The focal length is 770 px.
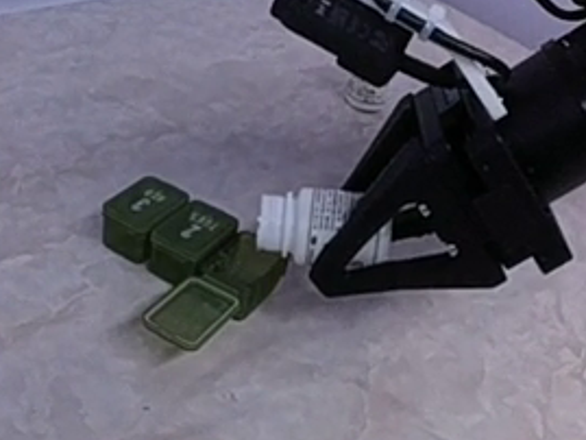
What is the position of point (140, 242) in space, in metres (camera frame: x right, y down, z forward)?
(-0.072, 0.011, 0.361)

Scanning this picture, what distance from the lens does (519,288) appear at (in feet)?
1.374

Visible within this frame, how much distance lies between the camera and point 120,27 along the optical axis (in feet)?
1.958

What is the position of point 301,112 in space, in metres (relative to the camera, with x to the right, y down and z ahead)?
(0.006, -0.075, 0.535)

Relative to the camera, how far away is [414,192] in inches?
11.46

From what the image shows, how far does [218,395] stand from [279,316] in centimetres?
5.9

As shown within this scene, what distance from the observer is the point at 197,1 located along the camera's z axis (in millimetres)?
673

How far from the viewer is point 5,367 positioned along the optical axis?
0.300 meters

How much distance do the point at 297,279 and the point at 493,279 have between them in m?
0.114

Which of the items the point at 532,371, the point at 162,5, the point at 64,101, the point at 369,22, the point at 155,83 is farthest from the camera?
the point at 162,5

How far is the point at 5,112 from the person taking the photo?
45.9 centimetres

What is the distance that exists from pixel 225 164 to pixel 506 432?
0.753 ft

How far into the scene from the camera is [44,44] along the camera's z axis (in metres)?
0.546

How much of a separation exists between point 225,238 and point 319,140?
161mm

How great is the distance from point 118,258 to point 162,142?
116 millimetres

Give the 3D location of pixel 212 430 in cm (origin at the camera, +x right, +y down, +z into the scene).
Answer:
(-3.2, 8.4, 29.9)

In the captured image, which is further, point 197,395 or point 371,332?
point 371,332

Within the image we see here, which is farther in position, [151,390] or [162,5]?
[162,5]

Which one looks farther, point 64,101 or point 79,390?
point 64,101

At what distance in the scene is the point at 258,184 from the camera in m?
0.451

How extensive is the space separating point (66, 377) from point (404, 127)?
0.585 feet

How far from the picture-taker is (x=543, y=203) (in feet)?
0.909

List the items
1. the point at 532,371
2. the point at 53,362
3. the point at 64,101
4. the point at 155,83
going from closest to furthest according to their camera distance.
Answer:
the point at 53,362 → the point at 532,371 → the point at 64,101 → the point at 155,83
